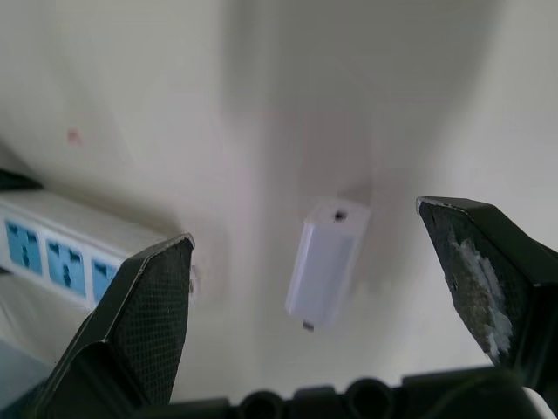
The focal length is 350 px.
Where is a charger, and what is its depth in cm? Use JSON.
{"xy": [327, 263], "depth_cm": 13.5}
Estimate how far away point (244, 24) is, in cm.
15.6
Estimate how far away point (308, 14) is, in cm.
14.4
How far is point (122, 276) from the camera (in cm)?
7.4
